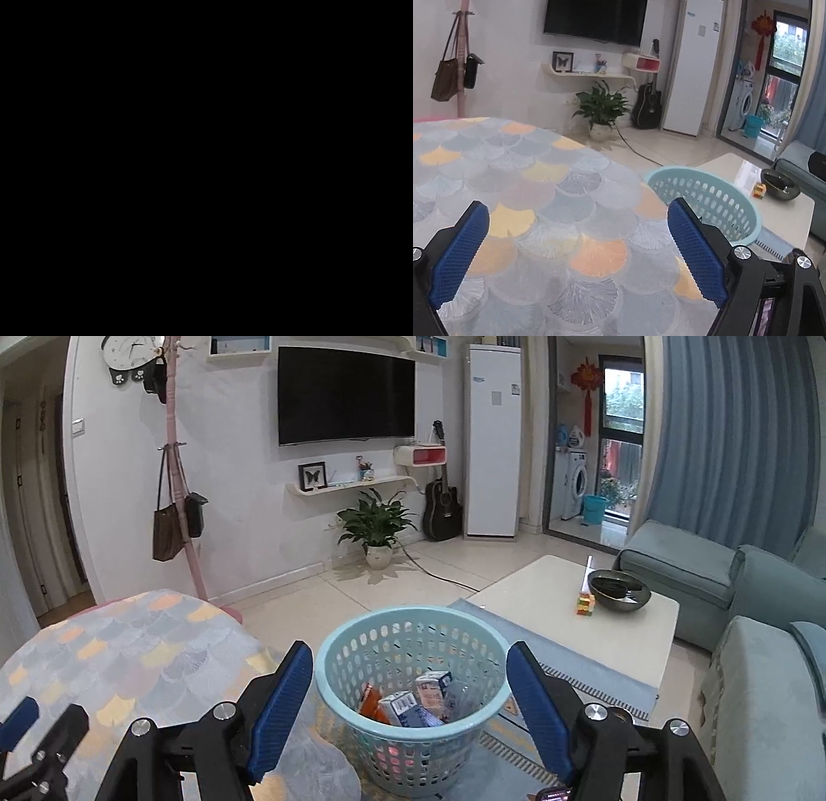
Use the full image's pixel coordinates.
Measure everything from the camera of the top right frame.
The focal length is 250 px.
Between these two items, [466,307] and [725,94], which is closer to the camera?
[466,307]

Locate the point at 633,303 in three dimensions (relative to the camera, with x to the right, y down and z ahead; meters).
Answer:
(0.015, 0.105, 0.171)

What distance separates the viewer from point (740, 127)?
3683 mm

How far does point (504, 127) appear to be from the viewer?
1.211 ft

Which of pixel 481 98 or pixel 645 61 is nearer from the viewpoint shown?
pixel 481 98

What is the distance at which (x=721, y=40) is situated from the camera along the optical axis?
95.60 inches

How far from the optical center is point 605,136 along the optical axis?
2181mm

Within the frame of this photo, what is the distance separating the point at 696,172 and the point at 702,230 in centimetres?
50.5

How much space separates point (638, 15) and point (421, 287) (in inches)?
98.73

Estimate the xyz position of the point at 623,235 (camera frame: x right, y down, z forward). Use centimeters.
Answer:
(0.5, 6.5, 23.4)

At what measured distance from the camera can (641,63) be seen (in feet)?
7.485

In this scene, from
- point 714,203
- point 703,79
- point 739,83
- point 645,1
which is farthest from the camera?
point 739,83

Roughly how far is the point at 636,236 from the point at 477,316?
0.160 meters

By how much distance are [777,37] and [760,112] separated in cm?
134.2

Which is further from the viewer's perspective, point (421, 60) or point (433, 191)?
point (421, 60)

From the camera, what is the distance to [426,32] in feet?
3.357

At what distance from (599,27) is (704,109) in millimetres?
1604

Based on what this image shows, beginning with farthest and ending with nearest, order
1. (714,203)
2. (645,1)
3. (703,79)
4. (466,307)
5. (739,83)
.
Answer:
(739,83)
(703,79)
(645,1)
(714,203)
(466,307)

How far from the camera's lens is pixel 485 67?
4.717 feet

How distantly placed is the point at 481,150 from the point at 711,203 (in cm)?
51.1

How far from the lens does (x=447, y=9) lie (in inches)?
40.99

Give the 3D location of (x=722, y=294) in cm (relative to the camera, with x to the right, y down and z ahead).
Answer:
(3.5, 4.2, 6.8)

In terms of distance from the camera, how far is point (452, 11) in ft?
3.504
